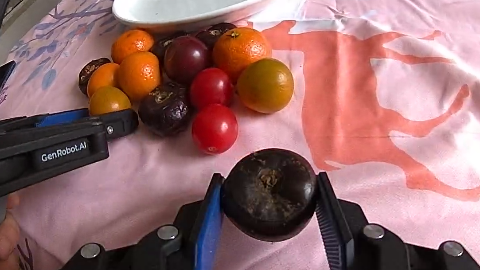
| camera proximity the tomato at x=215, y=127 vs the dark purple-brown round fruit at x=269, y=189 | the dark purple-brown round fruit |
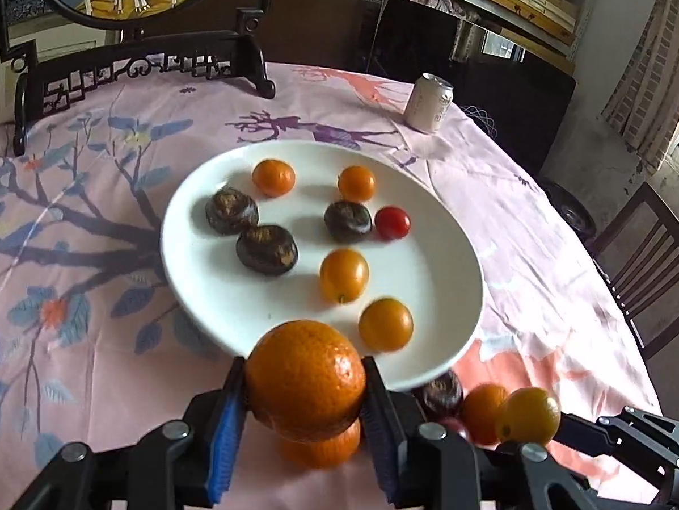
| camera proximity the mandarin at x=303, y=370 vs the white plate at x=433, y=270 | the mandarin |
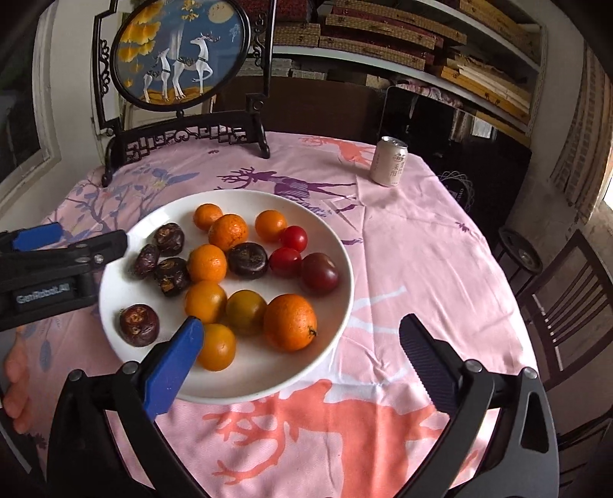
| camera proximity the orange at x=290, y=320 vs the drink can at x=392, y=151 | the orange |
